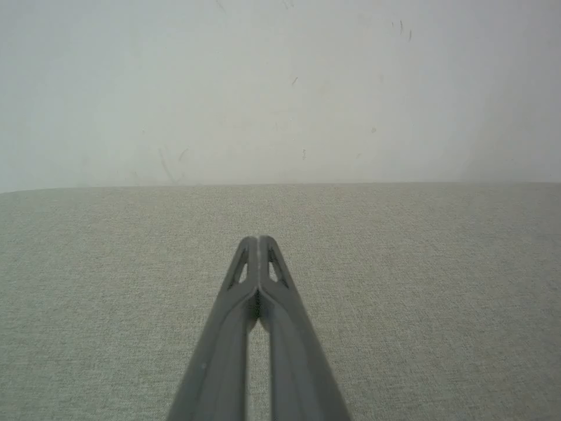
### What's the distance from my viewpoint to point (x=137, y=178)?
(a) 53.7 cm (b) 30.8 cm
(a) 53.7 cm

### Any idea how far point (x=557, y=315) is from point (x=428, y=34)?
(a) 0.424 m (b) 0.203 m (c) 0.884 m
(a) 0.424 m

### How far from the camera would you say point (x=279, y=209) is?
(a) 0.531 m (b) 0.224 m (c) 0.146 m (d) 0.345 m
(d) 0.345 m

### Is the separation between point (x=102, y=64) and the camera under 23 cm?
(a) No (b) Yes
(a) No

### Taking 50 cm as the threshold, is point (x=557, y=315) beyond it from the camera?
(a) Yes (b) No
(b) No

